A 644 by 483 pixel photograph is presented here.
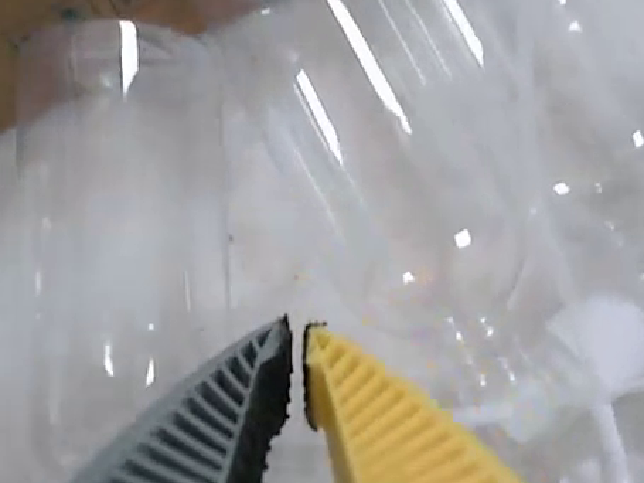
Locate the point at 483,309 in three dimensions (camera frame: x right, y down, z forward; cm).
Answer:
(4.3, 1.8, 17.0)

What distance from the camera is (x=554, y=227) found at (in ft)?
0.575

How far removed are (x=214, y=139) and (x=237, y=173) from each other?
0.041ft

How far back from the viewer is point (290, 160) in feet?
0.603

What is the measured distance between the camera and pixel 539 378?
0.164 meters

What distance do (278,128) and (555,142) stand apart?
0.263ft

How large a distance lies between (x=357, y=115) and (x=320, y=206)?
30 millimetres

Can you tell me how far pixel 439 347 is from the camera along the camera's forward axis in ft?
0.550

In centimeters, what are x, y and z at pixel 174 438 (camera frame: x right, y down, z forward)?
(-2.2, 2.9, 9.6)

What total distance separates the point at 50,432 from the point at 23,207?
6.1 centimetres

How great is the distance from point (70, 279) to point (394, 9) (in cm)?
12.3

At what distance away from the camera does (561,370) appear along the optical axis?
0.164 metres

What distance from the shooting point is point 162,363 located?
167 mm

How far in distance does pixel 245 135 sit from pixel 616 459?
0.431 ft

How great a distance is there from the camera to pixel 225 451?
0.095 metres

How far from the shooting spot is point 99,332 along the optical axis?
0.550ft

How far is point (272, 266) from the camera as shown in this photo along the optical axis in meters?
0.175

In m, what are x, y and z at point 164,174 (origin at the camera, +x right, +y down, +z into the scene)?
(-0.044, -0.019, 0.181)
